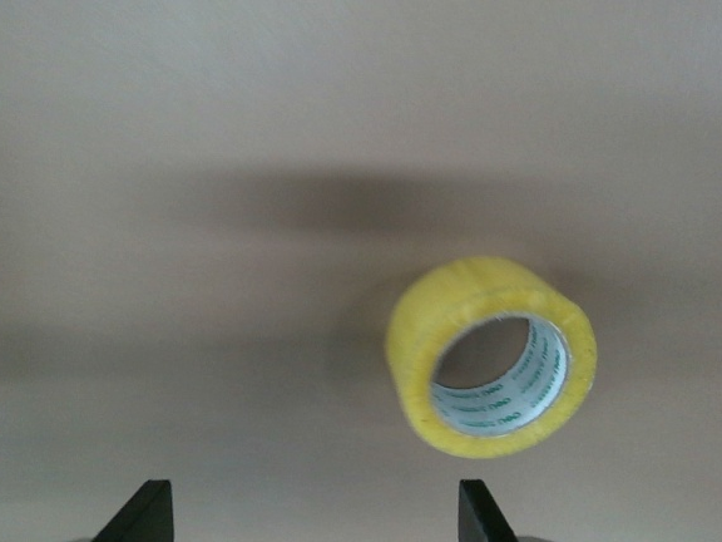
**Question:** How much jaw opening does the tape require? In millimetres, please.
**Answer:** 109 mm.

